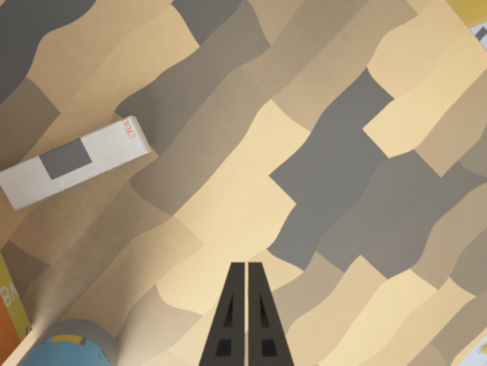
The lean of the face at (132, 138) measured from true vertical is 90°.
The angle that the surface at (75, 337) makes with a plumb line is 1°.
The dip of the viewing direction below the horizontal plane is 80°.
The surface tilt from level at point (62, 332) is 89°.
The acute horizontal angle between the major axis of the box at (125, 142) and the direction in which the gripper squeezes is 24°.
